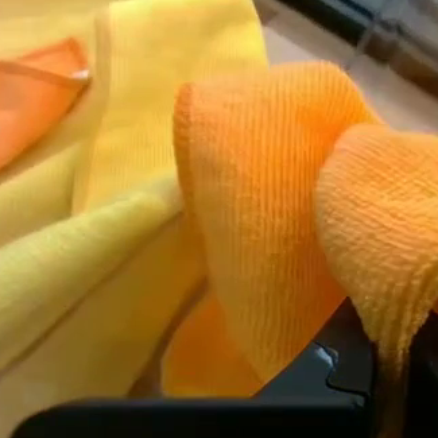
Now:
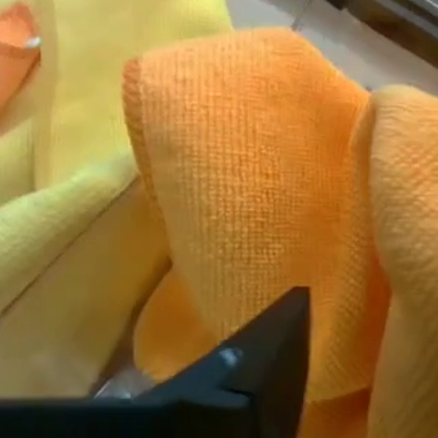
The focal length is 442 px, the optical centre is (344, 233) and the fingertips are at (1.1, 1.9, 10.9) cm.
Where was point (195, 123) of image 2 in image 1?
[240, 145]
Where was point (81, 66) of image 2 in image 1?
[128, 96]
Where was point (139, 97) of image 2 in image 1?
[188, 118]
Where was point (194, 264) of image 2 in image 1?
[231, 285]
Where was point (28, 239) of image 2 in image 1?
[84, 255]
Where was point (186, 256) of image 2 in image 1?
[224, 276]
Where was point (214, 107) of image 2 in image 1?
[260, 131]
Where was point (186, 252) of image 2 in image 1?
[224, 272]
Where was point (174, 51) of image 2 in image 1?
[225, 79]
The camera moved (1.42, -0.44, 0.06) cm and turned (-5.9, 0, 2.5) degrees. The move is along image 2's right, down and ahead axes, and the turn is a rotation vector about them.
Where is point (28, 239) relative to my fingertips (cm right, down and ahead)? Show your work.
In image 1: (84, 255)
Lens distortion: small
Without the rotation = (84, 255) rotated by (5.9, 0, -2.5) degrees = (85, 221)
Disparity in x = 85 - 28 = 57 px
Pixels from centre = 85 - 344 = -259 px
Depth = (focal length * move right - pixels from centre * move ahead) / disparity = (442 * 1.42 - (-259) * 0.06) / 57 = (627.64 - (-15.54)) / 57 = 643.18 / 57 = 11.3 cm
Right of the camera = (x - centre x) * depth / focal length = (28 - 344) * 11.3 / 442 = -8.1 cm
Down from the camera = (y - centre y) * depth / focal length = (239 - 233) * 11.3 / 442 = 0.2 cm
From the fingertips = (right, down, depth) - fingertips = (-8.1, 0.2, 11.3) - (1.1, 1.9, 10.9) = (-9.2, -1.7, 0.4) cm
Would closing now pinch that exact spot? no
